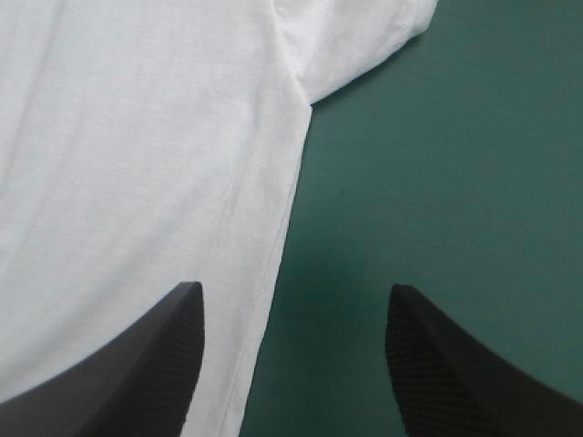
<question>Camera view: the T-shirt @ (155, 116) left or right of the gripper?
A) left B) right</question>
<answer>A</answer>
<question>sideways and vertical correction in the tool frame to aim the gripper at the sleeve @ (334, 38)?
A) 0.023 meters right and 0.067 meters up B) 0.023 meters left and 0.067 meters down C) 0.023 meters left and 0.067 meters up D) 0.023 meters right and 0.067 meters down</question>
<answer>A</answer>
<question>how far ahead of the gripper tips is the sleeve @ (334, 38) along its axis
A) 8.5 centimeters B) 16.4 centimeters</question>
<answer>B</answer>
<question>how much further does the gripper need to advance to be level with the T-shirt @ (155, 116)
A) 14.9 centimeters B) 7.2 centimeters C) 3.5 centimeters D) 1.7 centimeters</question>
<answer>A</answer>
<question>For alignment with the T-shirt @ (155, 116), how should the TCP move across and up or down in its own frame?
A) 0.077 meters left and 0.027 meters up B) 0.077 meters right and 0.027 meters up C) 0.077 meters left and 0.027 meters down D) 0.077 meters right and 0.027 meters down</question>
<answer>A</answer>
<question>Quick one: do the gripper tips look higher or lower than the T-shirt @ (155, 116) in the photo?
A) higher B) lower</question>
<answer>B</answer>
